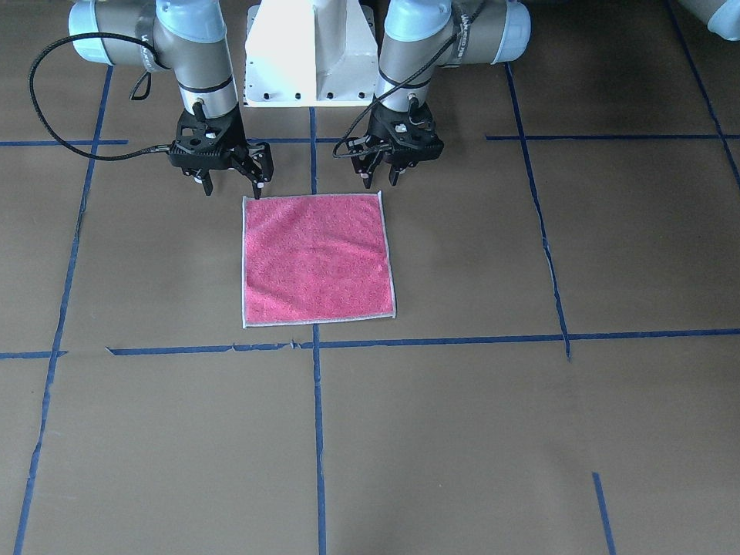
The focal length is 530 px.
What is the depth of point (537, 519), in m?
0.748
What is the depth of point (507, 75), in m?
1.076
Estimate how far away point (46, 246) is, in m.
0.884
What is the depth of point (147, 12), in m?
0.656
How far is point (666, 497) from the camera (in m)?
0.762
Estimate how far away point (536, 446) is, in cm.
78.3
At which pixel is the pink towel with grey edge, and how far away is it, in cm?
(308, 258), 88.8 cm
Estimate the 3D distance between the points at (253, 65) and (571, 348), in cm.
79.1
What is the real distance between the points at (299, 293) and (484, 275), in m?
0.311
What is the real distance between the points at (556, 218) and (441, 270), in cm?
24.3
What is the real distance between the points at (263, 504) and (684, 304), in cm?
74.7
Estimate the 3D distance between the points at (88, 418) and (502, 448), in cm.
60.9
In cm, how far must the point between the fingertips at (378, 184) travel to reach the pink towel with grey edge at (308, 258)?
18.0
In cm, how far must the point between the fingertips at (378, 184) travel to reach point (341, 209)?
7.7
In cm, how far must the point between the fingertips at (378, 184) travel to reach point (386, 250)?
11.7
